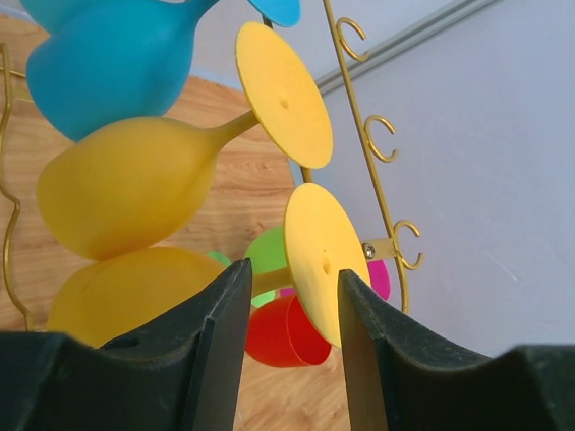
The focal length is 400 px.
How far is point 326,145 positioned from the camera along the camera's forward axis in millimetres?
206

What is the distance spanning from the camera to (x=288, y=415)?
23.63 inches

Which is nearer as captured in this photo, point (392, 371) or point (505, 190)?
point (392, 371)

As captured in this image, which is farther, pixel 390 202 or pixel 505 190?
pixel 390 202

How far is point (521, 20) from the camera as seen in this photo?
2.094 feet

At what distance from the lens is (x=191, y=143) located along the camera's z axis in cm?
21.5

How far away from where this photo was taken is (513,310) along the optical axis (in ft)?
2.180

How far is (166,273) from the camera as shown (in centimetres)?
20.7

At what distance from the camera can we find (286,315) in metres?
0.415

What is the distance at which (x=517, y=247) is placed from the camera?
658 mm

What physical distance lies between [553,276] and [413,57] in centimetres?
45.5

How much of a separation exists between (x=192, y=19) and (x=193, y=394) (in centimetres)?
22.8

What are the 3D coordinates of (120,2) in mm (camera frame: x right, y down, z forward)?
(-99, -127, 238)

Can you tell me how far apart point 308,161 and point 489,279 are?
0.621 meters

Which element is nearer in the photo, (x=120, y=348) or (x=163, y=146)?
(x=120, y=348)

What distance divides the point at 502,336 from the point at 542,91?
1.362ft

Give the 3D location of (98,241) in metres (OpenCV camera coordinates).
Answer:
(-0.108, 0.015, 0.227)

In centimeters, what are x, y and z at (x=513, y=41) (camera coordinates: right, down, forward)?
(37.2, -28.8, 64.6)

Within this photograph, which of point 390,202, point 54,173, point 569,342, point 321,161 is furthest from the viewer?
point 390,202

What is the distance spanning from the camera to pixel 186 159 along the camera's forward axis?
0.703ft

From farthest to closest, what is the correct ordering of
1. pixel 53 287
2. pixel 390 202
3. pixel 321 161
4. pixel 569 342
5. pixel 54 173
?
pixel 390 202 > pixel 569 342 > pixel 53 287 > pixel 54 173 > pixel 321 161

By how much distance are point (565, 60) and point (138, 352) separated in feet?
2.484

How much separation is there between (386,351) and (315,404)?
658 mm
